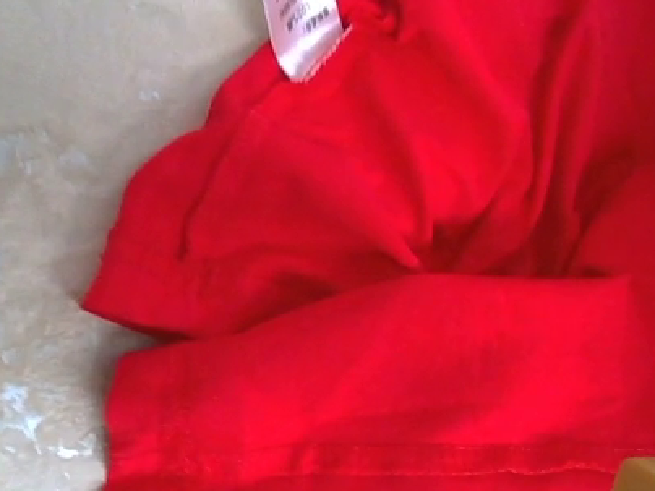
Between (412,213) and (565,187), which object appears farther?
(565,187)

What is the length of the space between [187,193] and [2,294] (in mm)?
55

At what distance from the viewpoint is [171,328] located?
17.1cm

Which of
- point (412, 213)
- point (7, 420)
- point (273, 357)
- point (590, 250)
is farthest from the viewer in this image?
point (590, 250)

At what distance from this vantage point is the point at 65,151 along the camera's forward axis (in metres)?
0.160

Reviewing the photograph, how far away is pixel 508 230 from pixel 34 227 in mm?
164

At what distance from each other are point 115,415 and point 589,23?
229 millimetres

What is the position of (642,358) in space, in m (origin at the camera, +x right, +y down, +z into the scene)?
(0.104, 0.038, 0.215)

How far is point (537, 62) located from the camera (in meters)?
0.257

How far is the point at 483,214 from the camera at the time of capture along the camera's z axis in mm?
234

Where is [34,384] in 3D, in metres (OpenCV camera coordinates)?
(-0.074, 0.035, 0.153)

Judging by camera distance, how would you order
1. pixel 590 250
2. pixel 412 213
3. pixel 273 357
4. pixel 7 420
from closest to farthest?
pixel 7 420 < pixel 273 357 < pixel 412 213 < pixel 590 250

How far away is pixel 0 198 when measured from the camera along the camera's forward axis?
0.151 meters

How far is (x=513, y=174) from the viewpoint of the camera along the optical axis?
0.239m

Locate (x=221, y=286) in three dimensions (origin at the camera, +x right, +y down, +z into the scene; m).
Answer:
(-0.030, 0.012, 0.179)

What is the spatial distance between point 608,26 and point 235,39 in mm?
163

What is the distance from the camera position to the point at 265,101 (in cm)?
18.9

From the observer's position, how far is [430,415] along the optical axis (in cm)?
18.9

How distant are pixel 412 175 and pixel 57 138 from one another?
110 mm

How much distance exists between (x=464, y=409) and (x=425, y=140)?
8.8 centimetres

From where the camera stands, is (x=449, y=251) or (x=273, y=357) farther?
(x=449, y=251)

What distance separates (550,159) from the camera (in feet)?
0.815
